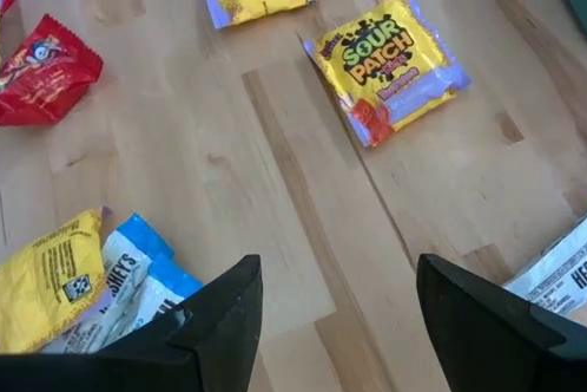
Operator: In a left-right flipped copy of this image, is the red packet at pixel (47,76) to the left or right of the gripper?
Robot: right
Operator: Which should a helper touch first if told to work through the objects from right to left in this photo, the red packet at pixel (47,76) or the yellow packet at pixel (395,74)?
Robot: the yellow packet
